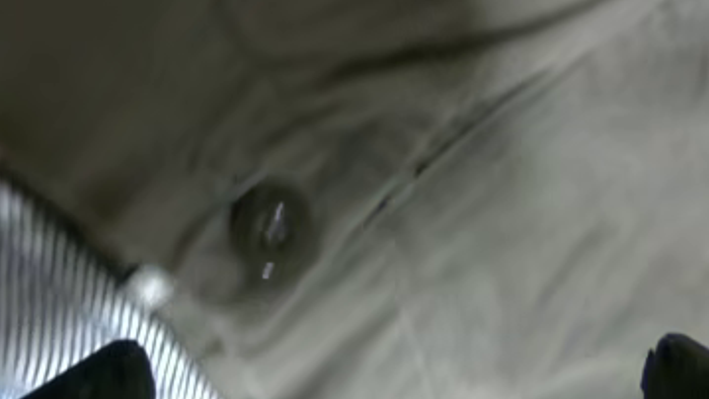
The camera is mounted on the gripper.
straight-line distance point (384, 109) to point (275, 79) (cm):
2.5
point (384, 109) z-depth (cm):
13.4
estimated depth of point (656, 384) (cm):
9.3
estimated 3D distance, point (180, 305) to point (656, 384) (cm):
8.3
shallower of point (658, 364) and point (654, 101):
point (658, 364)
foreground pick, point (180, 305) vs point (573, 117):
point (180, 305)
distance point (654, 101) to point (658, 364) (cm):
10.4
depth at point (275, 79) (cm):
12.1
